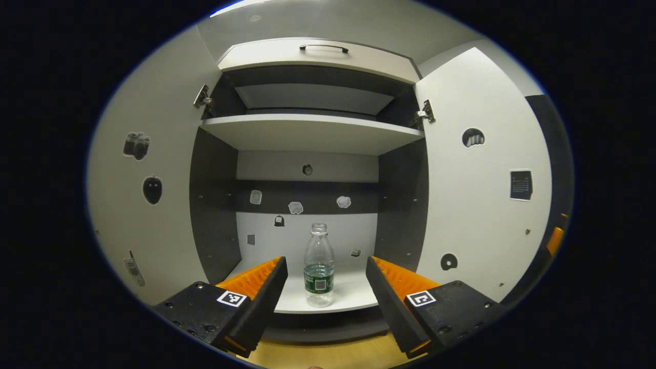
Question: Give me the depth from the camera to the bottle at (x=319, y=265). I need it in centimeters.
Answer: 26.7

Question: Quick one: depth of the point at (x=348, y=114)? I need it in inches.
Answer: 20.7

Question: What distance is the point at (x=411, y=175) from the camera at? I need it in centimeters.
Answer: 36.3

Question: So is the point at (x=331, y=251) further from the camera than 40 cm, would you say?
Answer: No.

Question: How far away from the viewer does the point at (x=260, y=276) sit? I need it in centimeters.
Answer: 10.2

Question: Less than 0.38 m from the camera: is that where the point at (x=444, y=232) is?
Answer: Yes.

